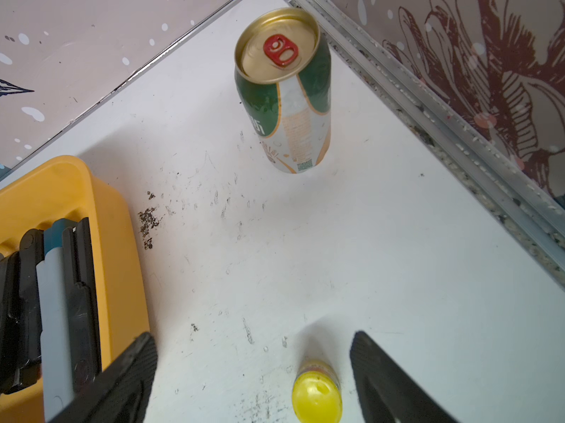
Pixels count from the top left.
For the fingertips to be even with the yellow cap, the arm must advance 2.8 cm.
For the fingertips to be even with the upright can, the arm must advance 9.6 cm.
Aligning the TCP with the yellow cap requires a shift to the right.
Horizontally, the upright can is offset from the gripper to the right.
In the gripper's camera frame, the direction toward the upright can is up.
In the wrist camera image, the vertical offset of the yellow cap from the gripper's pointing line is 8.8 cm down.
